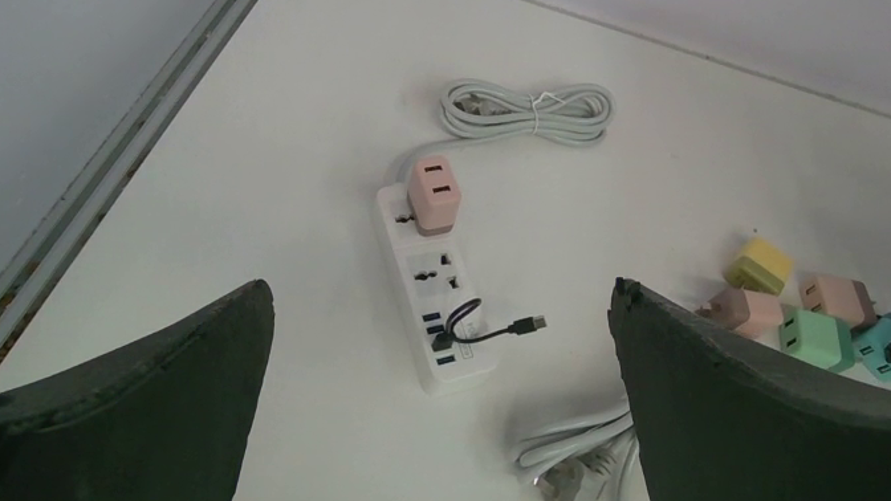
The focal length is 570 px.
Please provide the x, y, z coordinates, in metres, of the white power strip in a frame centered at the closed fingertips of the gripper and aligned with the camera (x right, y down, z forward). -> (-0.008, 0.027, 0.253)
